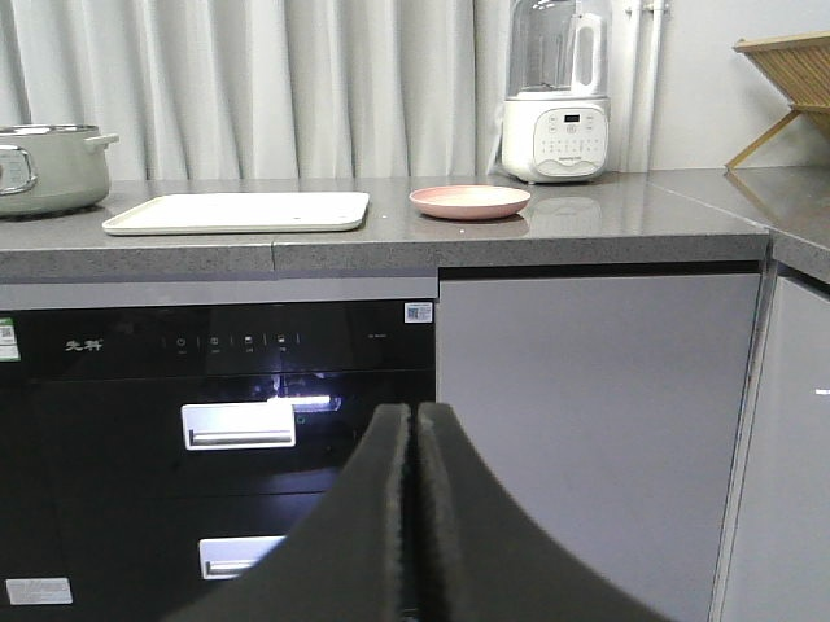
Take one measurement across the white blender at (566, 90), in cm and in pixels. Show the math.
Real span: about 21.5 cm
Opposite edges: (509, 90), (606, 91)
Span in pixels = sqrt((606 - 509)^2 + (91 - 90)^2) = 97 px
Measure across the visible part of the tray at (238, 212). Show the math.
Real span: about 38.0 cm
Opposite edges: (117, 215), (364, 210)
Span in pixels = sqrt((364 - 117)^2 + (215 - 210)^2) = 247 px
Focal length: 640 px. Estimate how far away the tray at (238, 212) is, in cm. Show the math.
Distance = focal length * real span / span in pixels = 640 * 38.0 / 247 = 98.5 cm
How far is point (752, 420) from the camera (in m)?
0.967
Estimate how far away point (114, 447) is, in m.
0.973
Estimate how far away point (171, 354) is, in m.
0.930
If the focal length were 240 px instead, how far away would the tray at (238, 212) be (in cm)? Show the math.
Distance = focal length * real span / span in pixels = 240 * 38.0 / 247 = 36.9 cm
